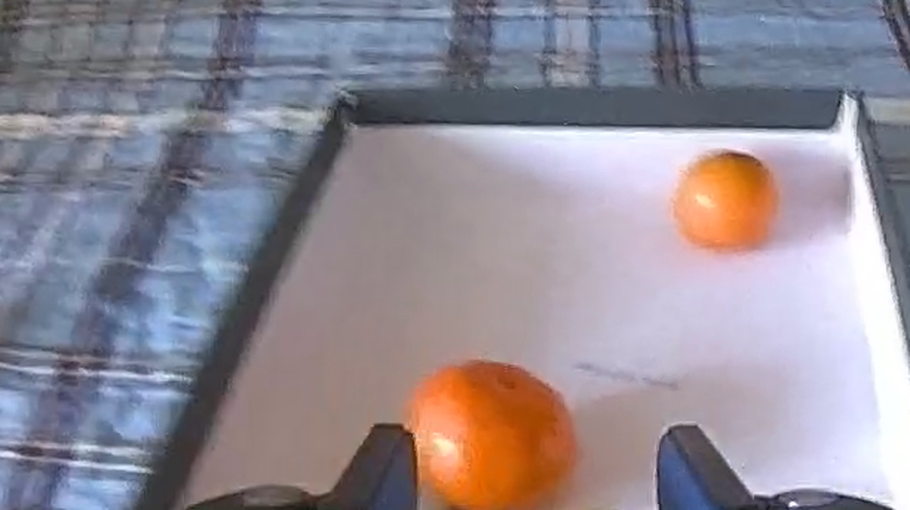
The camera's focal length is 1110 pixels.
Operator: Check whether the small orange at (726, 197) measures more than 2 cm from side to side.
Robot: Yes
